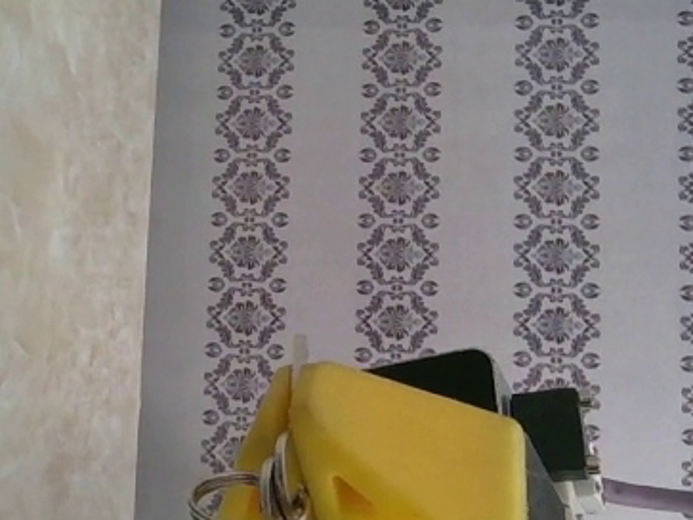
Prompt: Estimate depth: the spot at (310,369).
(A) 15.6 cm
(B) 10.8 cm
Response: (B) 10.8 cm

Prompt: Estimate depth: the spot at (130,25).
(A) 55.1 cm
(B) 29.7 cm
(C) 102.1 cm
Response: (A) 55.1 cm

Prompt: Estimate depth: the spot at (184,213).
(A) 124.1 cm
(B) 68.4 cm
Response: (B) 68.4 cm

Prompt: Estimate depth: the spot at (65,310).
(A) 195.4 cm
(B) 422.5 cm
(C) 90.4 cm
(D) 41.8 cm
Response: (D) 41.8 cm

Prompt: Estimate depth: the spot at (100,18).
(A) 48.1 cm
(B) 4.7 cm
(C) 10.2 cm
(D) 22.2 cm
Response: (A) 48.1 cm

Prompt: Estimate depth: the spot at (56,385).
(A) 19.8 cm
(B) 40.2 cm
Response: (B) 40.2 cm

